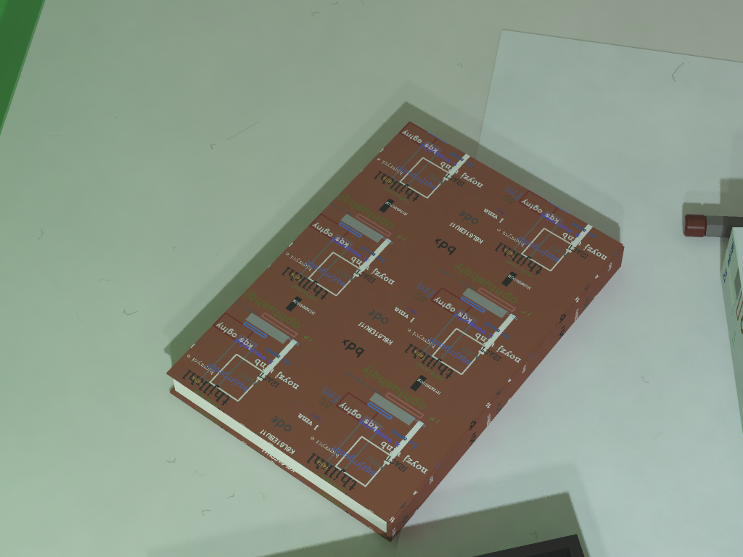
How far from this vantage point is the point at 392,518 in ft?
2.521

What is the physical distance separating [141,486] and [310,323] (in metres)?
0.103

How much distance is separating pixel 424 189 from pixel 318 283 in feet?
0.235

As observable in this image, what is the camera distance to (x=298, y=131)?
2.982 feet

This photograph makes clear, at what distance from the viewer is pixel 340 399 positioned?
80.1 centimetres

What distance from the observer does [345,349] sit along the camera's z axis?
816 mm

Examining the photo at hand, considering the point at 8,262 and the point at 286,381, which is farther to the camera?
the point at 8,262

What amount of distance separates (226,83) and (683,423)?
0.942 ft

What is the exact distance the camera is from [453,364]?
811mm

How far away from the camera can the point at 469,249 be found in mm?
847

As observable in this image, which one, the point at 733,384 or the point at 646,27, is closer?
the point at 733,384

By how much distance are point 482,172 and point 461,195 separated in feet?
0.055

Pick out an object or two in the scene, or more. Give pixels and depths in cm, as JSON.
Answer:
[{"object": "book", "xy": [396, 327], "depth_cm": 82.2}]

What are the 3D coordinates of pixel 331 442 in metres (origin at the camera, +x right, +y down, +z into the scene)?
(-0.017, 0.070, 0.789)

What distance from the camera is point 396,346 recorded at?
2.679ft

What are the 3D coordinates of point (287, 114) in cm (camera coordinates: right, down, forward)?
(-4.1, -8.0, 91.5)

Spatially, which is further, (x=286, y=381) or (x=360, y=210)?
(x=360, y=210)

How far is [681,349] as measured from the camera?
835 millimetres
